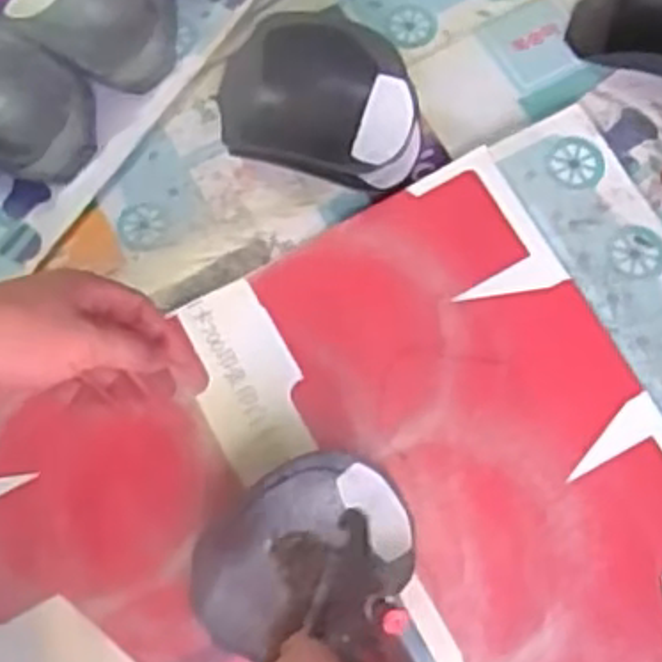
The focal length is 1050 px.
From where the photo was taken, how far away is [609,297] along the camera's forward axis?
73.0 centimetres

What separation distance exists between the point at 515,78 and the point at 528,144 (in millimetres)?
65

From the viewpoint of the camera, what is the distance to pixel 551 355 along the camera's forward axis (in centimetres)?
71.2

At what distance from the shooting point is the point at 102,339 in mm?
566

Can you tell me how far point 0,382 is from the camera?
0.53 metres

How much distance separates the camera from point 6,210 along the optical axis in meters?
0.79

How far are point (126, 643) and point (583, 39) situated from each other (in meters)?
0.55

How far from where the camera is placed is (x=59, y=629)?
66.3 cm

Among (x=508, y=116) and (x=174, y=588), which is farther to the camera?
(x=508, y=116)

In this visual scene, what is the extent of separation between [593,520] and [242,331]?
271mm

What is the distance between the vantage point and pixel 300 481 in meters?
0.65

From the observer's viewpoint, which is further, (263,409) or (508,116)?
(508,116)

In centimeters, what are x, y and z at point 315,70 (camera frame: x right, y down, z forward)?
(-1.1, -18.8, 76.1)

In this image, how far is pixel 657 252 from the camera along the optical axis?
2.412 ft

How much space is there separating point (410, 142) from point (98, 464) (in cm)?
31.9

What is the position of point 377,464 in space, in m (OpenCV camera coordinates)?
(0.031, 0.088, 0.695)

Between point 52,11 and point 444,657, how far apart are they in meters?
0.57

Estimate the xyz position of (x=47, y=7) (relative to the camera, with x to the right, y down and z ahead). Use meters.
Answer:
(-0.222, -0.253, 0.831)

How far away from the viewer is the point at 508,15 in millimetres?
828

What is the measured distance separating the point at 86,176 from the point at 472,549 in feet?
1.30
